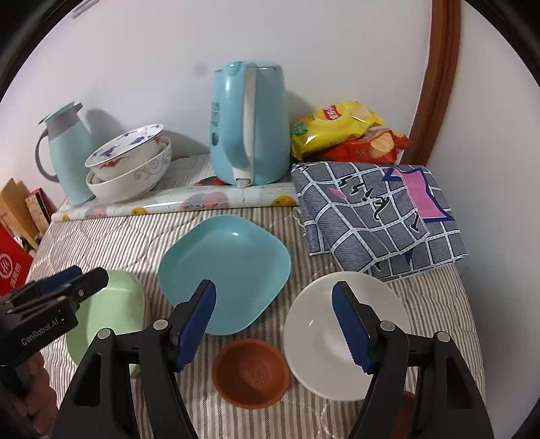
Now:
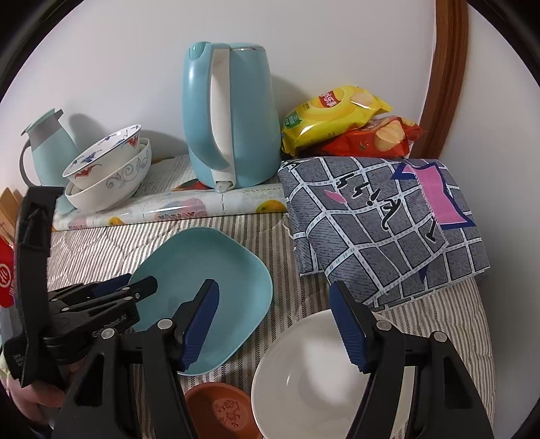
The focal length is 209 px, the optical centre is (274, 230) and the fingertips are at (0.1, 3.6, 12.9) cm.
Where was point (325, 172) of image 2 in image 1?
[329, 174]
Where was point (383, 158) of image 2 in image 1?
[375, 164]
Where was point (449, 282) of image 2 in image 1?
[431, 265]
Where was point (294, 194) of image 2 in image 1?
[305, 190]
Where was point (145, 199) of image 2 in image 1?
[168, 192]
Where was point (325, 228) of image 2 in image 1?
[331, 215]
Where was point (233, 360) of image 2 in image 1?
[257, 323]
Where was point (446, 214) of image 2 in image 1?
[428, 210]
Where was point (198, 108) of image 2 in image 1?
[234, 116]
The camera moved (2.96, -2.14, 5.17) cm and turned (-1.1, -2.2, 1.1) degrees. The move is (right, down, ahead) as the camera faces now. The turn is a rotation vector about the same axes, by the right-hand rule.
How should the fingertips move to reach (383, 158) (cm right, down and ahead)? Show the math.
Same point in image 1: (375, 164)
Lens distortion: too large to triangulate
Depth ≈ 23.1 cm
Right of the camera ≈ 14.0 cm
Down from the camera ≈ -9.2 cm
From the fingertips = (right, down, depth) − fingertips = (14.0, -9.2, 23.1) − (0.1, 3.6, 12.9) = (13.9, -12.8, 10.2) cm
Between the fingers? no
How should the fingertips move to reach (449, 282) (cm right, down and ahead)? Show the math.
Same point in image 1: (431, 265)
Lens distortion: too large to triangulate
Depth ≈ 18.5 cm
Right of the camera ≈ 21.8 cm
Down from the camera ≈ 6.5 cm
From the fingertips = (right, down, depth) − fingertips = (21.8, 6.5, 18.5) − (0.1, 3.6, 12.9) = (21.7, 2.9, 5.6) cm
Between the fingers? no
